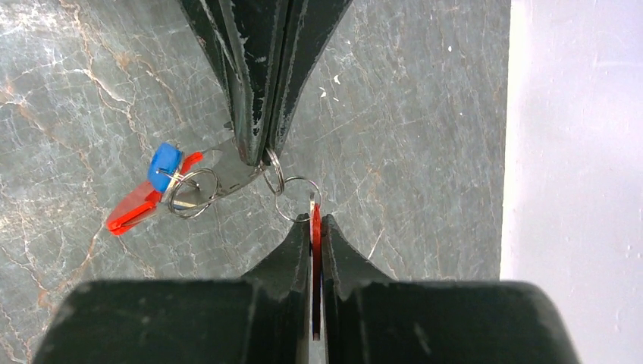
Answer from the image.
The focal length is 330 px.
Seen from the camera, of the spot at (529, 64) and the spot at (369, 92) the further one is the spot at (529, 64).
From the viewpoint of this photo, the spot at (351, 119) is 40.0 centimeters away.
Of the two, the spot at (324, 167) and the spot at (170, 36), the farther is the spot at (324, 167).
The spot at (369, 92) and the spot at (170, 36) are 22.9 centimeters apart.
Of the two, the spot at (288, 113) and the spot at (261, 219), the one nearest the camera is the spot at (288, 113).
